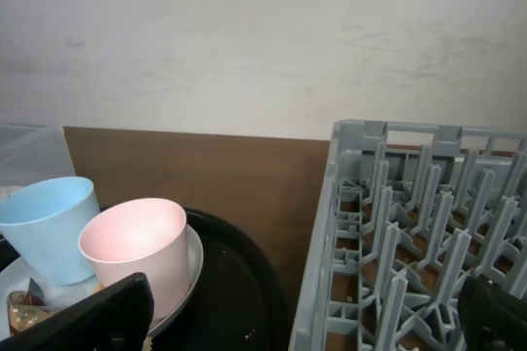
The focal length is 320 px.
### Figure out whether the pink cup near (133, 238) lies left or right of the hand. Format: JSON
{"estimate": "left"}

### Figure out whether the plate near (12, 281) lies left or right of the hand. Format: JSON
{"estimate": "left"}

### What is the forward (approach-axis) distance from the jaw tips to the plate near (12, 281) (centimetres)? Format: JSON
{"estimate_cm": 15}

